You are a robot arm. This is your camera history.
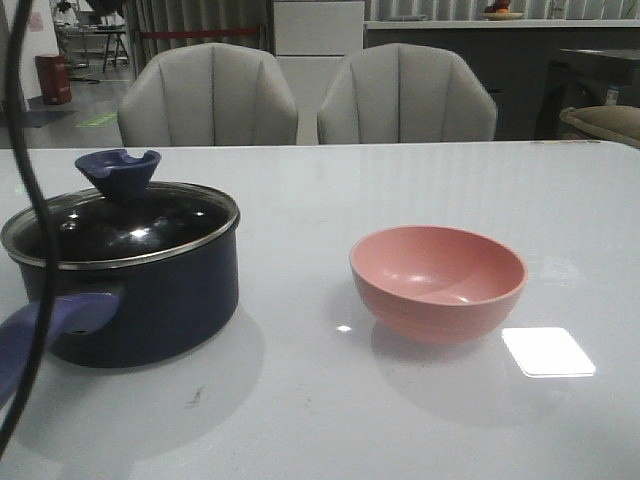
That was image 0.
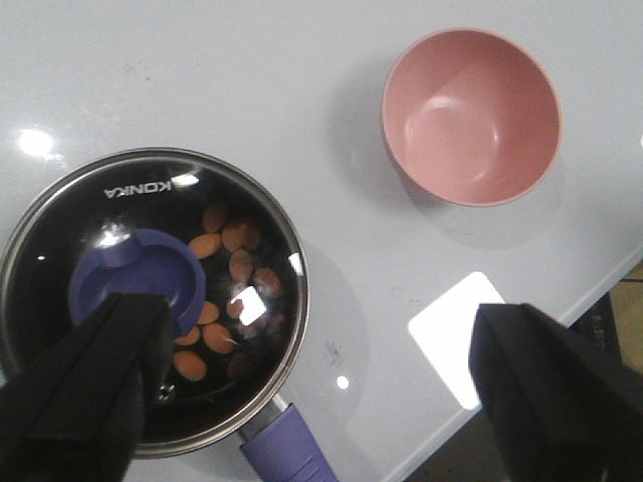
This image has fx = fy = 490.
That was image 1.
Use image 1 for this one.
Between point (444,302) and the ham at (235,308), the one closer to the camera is the ham at (235,308).
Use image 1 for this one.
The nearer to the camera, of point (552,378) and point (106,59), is point (552,378).
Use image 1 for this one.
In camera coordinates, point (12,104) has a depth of 37.4 centimeters.
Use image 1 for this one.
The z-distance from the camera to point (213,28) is 40.4 centimeters.
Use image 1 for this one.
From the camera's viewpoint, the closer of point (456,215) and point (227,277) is point (227,277).
